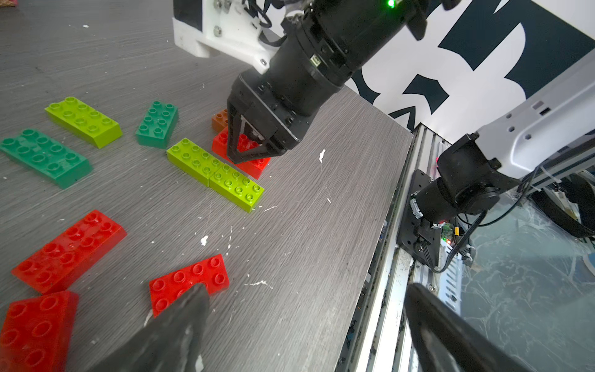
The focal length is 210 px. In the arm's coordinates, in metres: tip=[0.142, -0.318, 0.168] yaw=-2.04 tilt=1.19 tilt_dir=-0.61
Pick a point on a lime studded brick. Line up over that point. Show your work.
Lime studded brick: at (71, 114)
Spot straight below the gripper: (251, 332)
Error right in the image ≈ -0.243 m
Error up in the image ≈ 0.186 m
Image right, in the arm's axes = (cos(yaw), sin(yaw)) = (cos(-2.04), sin(-2.04)) = (-0.452, -0.892)
Image up, in the arm's axes = (-sin(yaw), cos(yaw)) = (0.892, -0.452)
Move = error right * image right + error up * image up = -0.243 * (-0.452, -0.892) + 0.186 * (0.892, -0.452) = (0.276, 0.133) m
Goal = tip + move = (0.142, -0.318) + (0.276, 0.133) = (0.418, -0.185) m
Distance to move = sqrt(0.276^2 + 0.133^2) = 0.306 m
Lined up before the move (within 0.02 m)? 0.306 >= 0.02, so no
